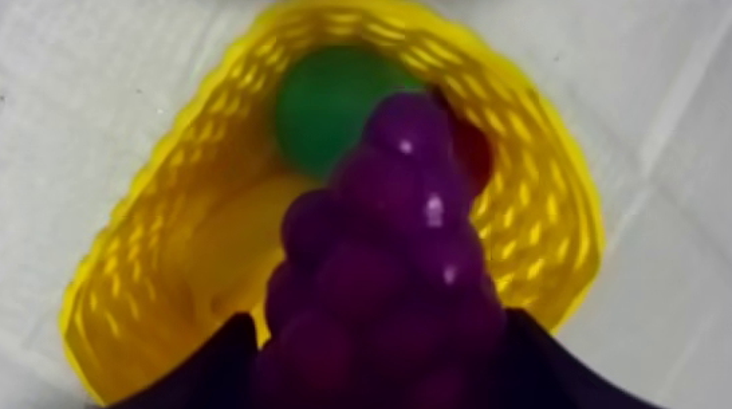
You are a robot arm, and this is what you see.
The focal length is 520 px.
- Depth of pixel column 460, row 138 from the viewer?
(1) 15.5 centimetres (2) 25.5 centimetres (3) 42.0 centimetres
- 2
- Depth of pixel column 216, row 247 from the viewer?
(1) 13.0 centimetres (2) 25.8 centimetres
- 2
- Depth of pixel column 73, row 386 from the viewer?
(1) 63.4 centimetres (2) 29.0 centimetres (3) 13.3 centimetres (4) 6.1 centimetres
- 2
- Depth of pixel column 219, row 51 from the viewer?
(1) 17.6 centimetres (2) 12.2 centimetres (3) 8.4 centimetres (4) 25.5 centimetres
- 4
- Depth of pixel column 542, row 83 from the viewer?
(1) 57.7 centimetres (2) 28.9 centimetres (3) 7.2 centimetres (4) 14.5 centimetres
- 2
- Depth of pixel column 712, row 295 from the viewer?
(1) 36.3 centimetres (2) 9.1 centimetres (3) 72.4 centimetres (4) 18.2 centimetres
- 1
